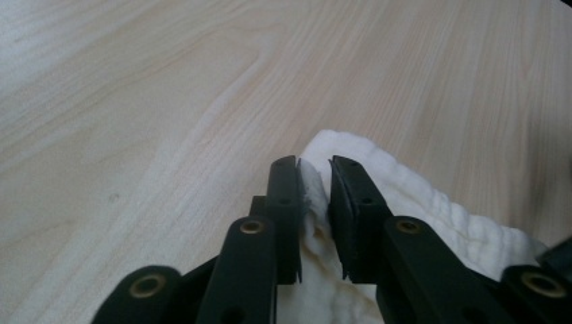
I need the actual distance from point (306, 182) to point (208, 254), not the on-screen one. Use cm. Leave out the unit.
4.5
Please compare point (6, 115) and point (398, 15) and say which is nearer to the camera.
point (6, 115)
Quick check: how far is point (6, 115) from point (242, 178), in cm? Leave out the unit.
9.1
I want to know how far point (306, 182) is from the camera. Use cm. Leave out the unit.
9.8
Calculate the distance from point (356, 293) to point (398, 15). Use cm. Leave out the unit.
20.7
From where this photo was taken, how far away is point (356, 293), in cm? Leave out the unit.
8.9
